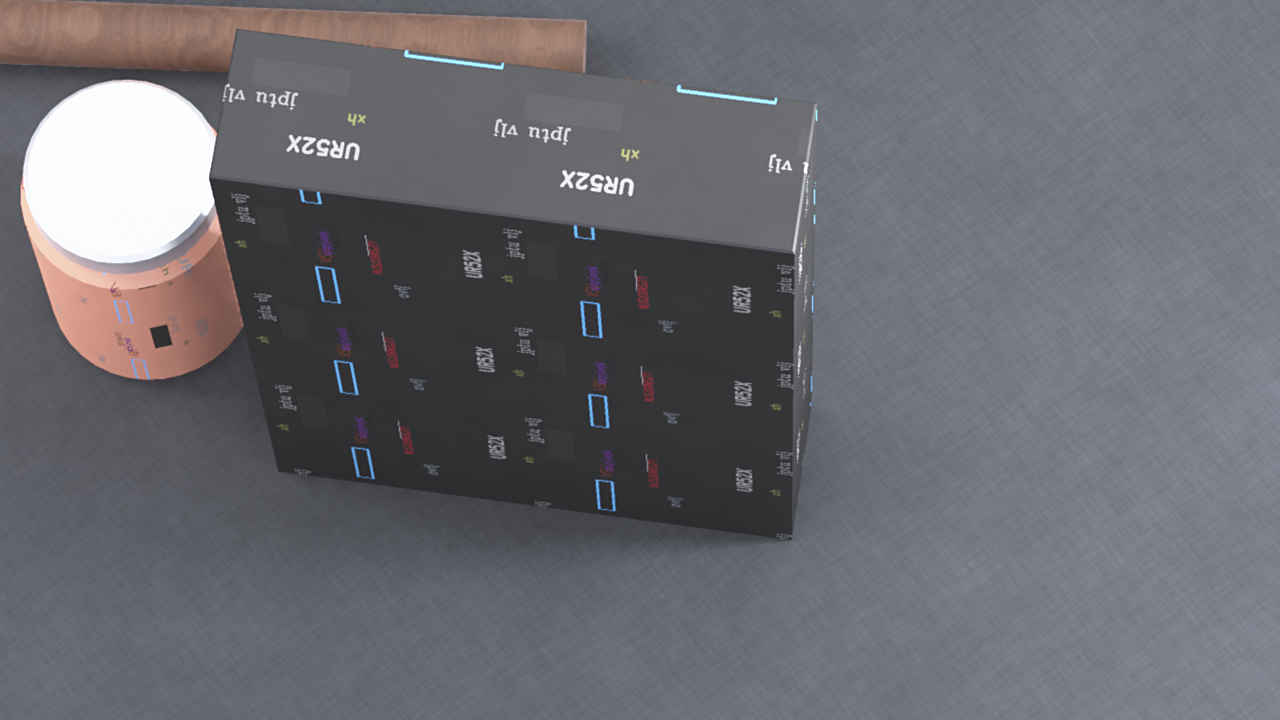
For this image, determine the depth of the jar at (x=130, y=230). (in feet) Leave out the unit. 6.8
If you measured straight from the jar at (x=130, y=230) to pixel (x=763, y=536) with a ruler, what would you get in feet? Leave out the unit. 0.9
Quick check: how far is pixel (x=1246, y=593) from pixel (x=671, y=325) in feet? Leave out the unit. 1.0
